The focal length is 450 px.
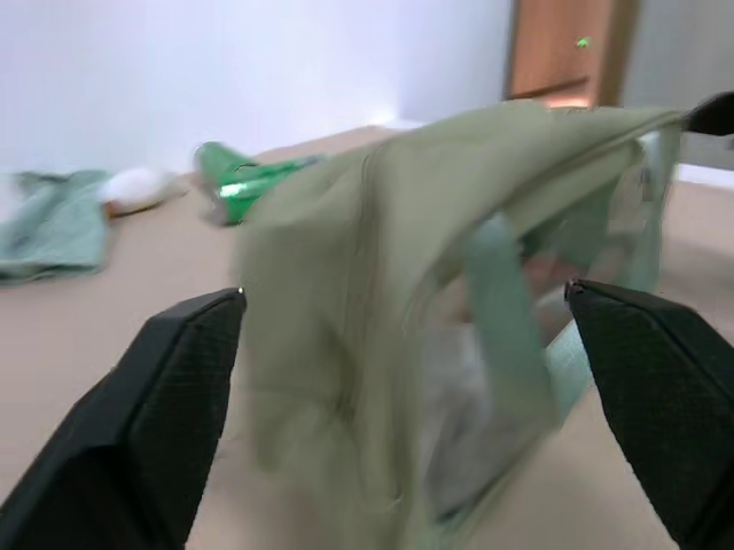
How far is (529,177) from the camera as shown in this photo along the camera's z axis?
0.125 m

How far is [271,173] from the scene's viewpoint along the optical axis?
497mm

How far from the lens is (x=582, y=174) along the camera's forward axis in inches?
5.57

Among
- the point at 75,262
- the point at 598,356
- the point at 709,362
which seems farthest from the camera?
the point at 75,262

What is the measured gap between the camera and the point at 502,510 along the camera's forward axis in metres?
0.193

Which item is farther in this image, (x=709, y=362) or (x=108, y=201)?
(x=108, y=201)

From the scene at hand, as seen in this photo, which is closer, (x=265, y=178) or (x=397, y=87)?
(x=265, y=178)

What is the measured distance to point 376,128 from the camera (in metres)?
0.894

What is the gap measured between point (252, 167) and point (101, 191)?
7.15 inches

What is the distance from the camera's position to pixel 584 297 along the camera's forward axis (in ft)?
0.317

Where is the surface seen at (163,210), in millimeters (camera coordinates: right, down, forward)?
(-249, -78, 545)

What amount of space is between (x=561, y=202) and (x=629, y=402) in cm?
7.5

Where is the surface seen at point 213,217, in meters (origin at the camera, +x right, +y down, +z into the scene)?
(-0.177, -0.066, 0.517)

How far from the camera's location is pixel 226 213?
1.561 feet

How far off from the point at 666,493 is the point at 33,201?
0.605 meters

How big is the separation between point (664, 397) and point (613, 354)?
0.015 metres

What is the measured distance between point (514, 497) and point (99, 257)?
0.401m

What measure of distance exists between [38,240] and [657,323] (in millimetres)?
531

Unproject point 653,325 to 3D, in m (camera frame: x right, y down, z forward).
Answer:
(0.047, 0.008, 0.073)

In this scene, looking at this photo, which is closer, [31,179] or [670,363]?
[670,363]

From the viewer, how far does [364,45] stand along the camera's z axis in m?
0.839

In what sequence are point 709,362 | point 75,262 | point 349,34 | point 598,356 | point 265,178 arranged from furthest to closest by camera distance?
point 349,34 > point 265,178 > point 75,262 > point 598,356 > point 709,362

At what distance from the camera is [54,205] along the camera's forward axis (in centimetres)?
50.3
